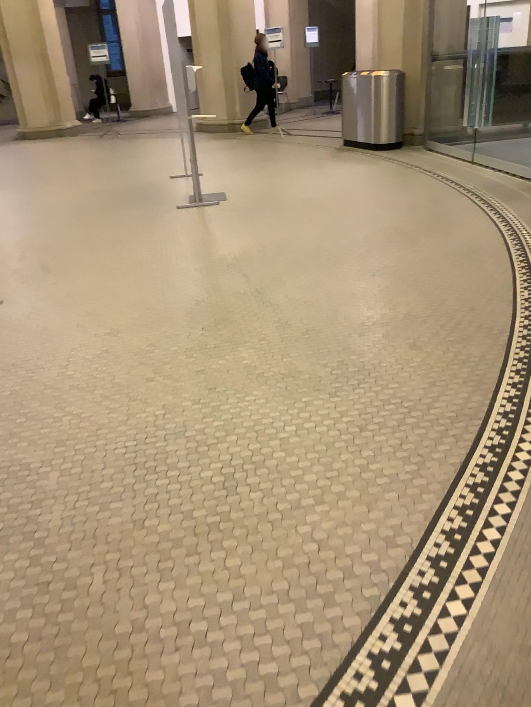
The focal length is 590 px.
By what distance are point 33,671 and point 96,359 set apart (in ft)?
5.84

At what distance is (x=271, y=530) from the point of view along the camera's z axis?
1.85 metres

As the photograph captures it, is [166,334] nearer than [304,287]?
Yes

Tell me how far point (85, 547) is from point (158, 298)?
86.3 inches

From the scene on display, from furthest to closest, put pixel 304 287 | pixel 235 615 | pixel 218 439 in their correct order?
pixel 304 287 → pixel 218 439 → pixel 235 615

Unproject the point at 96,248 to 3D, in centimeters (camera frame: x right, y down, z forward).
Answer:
(-141, -82, 493)

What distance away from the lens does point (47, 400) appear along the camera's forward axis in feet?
8.89

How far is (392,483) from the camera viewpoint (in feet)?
6.61

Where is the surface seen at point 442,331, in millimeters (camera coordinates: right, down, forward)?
(924, -75, 3043)

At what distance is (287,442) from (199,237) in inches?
121

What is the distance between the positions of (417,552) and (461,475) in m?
0.40

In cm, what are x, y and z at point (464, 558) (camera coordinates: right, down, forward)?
(58, 61, 169)

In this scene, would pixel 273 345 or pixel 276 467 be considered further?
pixel 273 345

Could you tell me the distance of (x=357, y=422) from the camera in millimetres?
2365

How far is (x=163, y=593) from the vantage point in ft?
5.41

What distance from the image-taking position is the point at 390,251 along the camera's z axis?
4.30 meters

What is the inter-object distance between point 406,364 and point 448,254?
1.69 meters

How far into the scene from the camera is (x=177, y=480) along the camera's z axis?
2.11 metres

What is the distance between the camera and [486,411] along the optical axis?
92.7 inches

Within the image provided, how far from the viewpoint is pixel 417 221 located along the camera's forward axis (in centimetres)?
492

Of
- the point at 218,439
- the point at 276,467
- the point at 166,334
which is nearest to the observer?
the point at 276,467

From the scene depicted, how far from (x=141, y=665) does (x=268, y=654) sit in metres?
0.32

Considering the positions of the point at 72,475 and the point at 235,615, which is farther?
the point at 72,475
